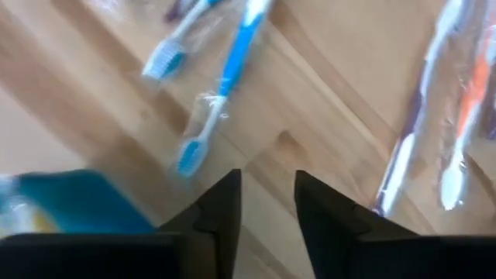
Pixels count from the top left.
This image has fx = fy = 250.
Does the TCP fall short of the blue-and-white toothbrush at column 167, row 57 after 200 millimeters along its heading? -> no
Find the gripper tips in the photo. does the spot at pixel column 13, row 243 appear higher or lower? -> In the photo, the spot at pixel column 13, row 243 appears lower than the gripper tips.
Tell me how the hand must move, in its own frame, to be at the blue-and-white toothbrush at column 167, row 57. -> It's 0.069 meters to the left, 0.051 meters up and 0.090 meters forward.
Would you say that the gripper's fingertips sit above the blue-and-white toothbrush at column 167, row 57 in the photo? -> No.
